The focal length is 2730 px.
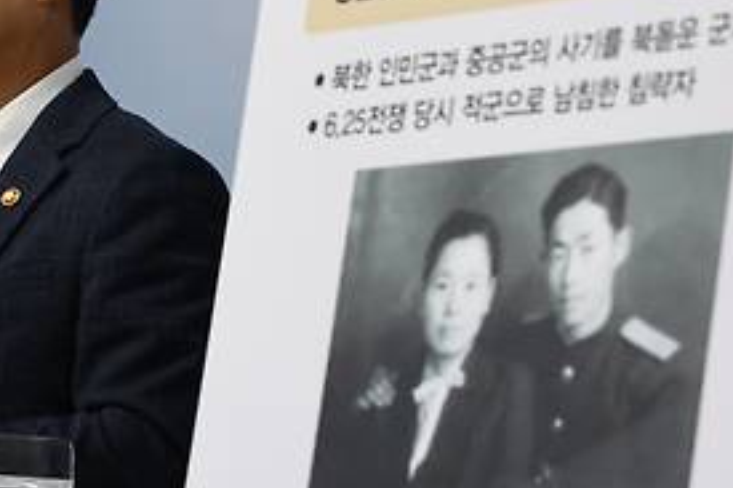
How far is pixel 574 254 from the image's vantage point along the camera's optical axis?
1968 millimetres

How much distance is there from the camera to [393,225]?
2076 millimetres

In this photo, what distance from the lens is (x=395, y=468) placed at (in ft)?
6.63

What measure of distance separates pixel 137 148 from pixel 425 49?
0.80m

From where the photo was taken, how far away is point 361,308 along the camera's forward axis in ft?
6.79

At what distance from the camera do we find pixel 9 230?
283 cm

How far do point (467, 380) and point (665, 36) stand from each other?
29 centimetres

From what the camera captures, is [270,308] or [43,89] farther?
[43,89]

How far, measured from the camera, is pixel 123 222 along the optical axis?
2790 mm

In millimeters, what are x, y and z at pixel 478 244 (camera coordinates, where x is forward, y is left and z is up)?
(2017, -82, 0)

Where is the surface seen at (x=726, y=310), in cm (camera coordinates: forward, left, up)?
(190, -25, -5)

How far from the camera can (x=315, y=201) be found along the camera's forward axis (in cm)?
213

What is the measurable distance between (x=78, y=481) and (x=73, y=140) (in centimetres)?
46

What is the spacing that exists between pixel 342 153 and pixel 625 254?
0.92 ft

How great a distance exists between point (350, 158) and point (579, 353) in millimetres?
280

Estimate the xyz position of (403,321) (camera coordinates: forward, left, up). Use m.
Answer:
(2.05, -0.03, -0.06)

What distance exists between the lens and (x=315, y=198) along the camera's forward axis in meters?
2.13

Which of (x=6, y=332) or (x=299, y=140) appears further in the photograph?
(x=6, y=332)

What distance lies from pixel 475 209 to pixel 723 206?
0.65 ft

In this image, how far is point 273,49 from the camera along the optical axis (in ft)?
7.27

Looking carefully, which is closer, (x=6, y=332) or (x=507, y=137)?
(x=507, y=137)
